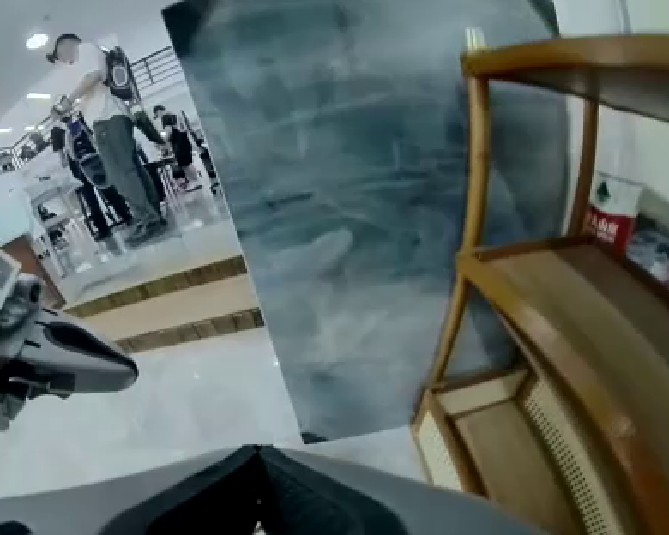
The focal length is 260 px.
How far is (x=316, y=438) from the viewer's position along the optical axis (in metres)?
0.552

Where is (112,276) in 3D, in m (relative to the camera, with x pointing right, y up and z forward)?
(-1.429, -0.004, 1.294)

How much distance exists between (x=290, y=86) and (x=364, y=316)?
1.044 ft

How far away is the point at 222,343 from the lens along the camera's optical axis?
939mm

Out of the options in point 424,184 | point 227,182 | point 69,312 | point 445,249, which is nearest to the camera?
point 227,182

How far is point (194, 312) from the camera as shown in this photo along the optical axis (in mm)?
1002

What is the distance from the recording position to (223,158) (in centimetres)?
26.8

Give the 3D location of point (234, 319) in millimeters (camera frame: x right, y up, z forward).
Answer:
(-403, -208, 979)

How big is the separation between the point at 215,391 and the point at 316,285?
2.092ft

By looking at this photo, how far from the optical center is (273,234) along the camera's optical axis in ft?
1.044

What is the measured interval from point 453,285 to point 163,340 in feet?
3.607

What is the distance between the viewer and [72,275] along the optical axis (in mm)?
1428

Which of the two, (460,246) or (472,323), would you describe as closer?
(460,246)

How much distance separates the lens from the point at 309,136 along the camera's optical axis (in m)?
0.281

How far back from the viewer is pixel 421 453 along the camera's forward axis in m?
0.485

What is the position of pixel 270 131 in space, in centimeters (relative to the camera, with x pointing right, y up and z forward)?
(-6.3, 15.1, 26.9)

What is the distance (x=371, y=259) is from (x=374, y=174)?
111 millimetres

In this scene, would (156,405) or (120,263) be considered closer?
(156,405)

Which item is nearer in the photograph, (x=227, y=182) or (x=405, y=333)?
(x=227, y=182)

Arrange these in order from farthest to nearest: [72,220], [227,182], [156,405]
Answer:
[72,220]
[156,405]
[227,182]

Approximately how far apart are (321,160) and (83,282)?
203.8cm

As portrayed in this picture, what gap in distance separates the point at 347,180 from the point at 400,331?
0.259 m

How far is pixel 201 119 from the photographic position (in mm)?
243
